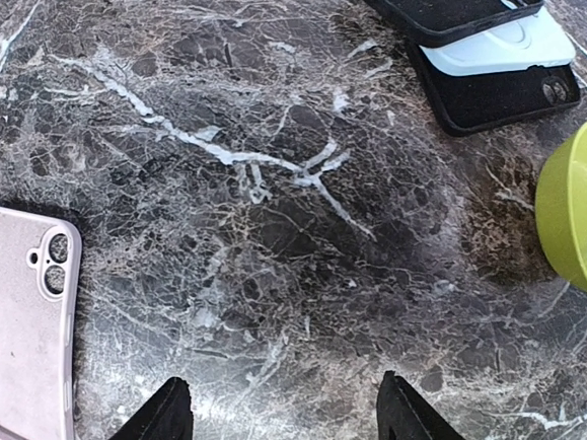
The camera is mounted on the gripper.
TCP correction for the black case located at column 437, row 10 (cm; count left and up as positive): -9.0, +12.8
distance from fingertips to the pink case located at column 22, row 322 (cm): 16.4
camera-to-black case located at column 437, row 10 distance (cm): 16.9
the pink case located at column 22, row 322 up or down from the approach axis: down
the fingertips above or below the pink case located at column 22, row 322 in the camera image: below
